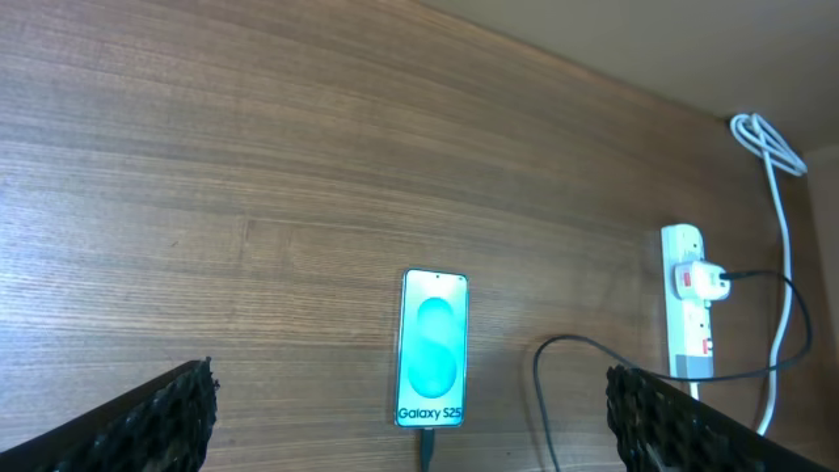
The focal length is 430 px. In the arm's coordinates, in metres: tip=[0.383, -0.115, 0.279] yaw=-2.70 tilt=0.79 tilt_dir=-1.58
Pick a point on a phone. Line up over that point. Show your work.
Phone: at (435, 290)
Spot straight below the gripper: (276, 351)
Error right in the image ≈ 0.145 m
Error up in the image ≈ 0.060 m
Image right, in the arm's axes = (cos(yaw), sin(yaw)) = (cos(-2.70), sin(-2.70)) = (-0.904, -0.427)
Image up, in the arm's axes = (-sin(yaw), cos(yaw)) = (0.427, -0.904)
Move = error right × image right + error up × image up = 0.145 × (-0.904, -0.427) + 0.060 × (0.427, -0.904) = (-0.105, -0.116) m
Target = tip + move = (0.383, -0.115) + (-0.105, -0.116) = (0.278, -0.231) m
Length of the move = √((-0.105)² + (-0.116)²) = 0.156 m
Lined up already (within 0.02 m)? 0.156 ≥ 0.02, so no
